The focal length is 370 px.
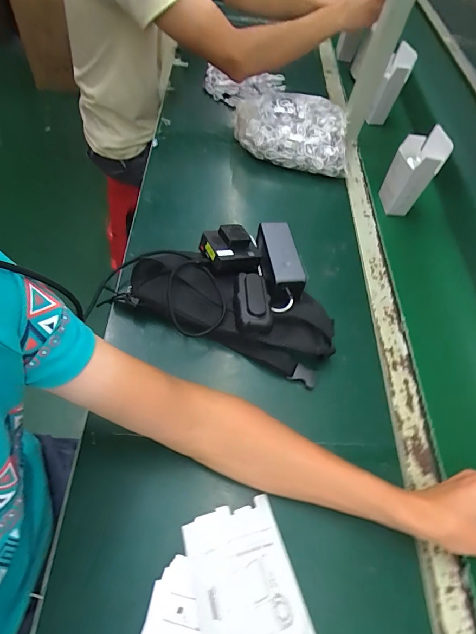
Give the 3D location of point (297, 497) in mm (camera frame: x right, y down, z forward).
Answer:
(67, 201, 414)

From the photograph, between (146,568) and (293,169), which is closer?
(146,568)

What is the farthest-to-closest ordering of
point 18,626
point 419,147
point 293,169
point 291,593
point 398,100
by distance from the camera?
point 398,100
point 293,169
point 419,147
point 18,626
point 291,593

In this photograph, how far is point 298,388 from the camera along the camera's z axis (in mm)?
514

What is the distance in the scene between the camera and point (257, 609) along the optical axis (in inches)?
13.82

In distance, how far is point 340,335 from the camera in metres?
0.555

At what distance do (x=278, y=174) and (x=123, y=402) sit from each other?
0.571 metres

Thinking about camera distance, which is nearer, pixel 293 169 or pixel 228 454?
pixel 228 454

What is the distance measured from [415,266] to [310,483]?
0.474 meters

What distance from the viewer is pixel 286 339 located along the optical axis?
50.5cm

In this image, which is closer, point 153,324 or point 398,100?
point 153,324

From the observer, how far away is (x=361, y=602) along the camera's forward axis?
1.290 ft

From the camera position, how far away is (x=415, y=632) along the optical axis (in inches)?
14.82

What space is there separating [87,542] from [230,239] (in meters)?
0.419

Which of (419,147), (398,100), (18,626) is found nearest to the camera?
(18,626)

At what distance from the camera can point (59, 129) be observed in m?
1.706

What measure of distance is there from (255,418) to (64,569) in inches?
9.76

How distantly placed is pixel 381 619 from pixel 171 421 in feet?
0.978

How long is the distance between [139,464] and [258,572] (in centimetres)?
17.0

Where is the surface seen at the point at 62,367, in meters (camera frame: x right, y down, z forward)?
(-0.150, 0.043, 0.317)

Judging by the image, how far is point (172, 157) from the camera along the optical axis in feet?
2.395

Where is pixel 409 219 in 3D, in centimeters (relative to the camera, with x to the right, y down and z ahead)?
(33.2, -18.9, 71.8)

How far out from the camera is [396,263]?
0.713 m
